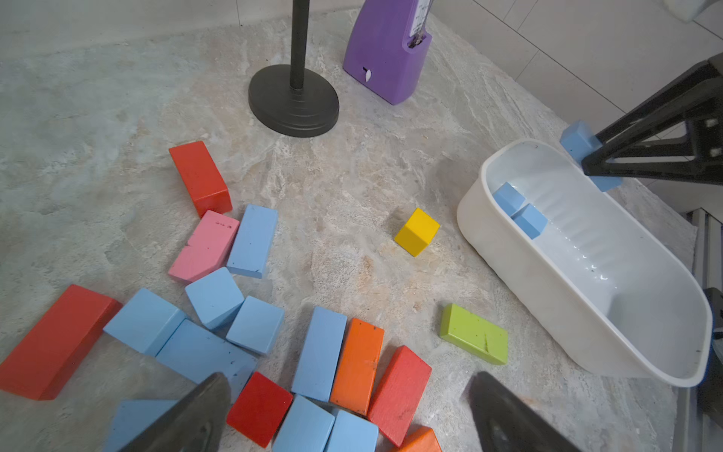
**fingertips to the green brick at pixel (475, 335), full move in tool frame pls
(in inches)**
Right: 4.3 inches, down: 3.4 inches, forward: 4.0 inches

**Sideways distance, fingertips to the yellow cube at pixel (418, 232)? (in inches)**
Right: 2.5 inches

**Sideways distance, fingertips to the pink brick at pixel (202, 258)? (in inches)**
Left: 4.6 inches

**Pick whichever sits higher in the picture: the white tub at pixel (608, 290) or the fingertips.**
The white tub at pixel (608, 290)

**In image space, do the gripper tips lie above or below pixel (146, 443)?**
Above

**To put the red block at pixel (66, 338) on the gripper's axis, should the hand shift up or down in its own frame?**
Down

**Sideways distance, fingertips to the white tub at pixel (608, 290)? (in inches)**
Right: 12.4 inches

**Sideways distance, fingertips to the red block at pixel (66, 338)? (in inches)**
Left: 6.9 inches

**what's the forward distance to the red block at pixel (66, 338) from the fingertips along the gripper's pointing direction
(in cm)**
About 5.0 centimetres

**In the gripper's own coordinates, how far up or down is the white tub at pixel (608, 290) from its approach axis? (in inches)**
Down: 4.2 inches

